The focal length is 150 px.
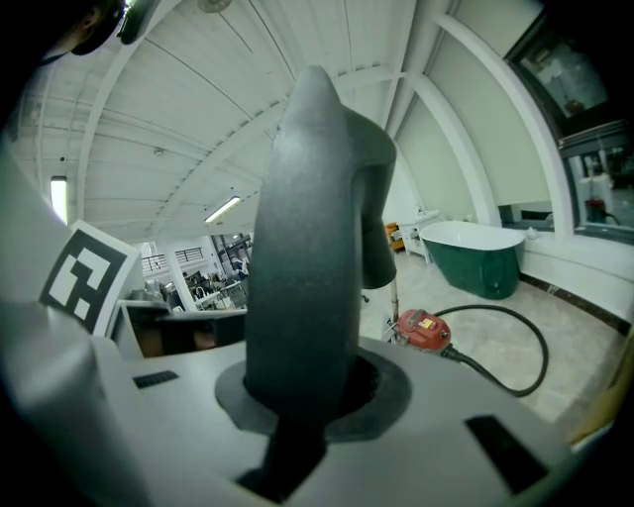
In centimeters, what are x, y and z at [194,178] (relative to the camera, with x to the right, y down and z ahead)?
(-199.6, -123.8, 185.2)

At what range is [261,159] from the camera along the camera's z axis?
7.931ft

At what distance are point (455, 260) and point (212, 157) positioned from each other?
3.310 m

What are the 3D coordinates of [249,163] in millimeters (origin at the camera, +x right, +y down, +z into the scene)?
(-1281, -1699, 2381)

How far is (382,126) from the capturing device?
7.337 ft

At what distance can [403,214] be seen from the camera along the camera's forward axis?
3465mm

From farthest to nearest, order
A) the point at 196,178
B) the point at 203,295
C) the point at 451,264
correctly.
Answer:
1. the point at 203,295
2. the point at 196,178
3. the point at 451,264

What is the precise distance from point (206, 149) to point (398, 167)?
11.772 ft

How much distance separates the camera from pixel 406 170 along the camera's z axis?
2587mm

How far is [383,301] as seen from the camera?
5.844ft

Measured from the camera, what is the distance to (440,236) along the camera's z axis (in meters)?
1.631

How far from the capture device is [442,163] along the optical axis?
5.290 feet

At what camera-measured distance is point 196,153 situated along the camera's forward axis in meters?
1.563

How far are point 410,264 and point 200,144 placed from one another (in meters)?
3.872

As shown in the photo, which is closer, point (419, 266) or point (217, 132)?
point (217, 132)

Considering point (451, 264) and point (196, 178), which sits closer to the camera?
point (451, 264)

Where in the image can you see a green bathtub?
(482, 256)

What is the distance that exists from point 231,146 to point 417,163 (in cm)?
311.8

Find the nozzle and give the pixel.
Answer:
(305, 248)
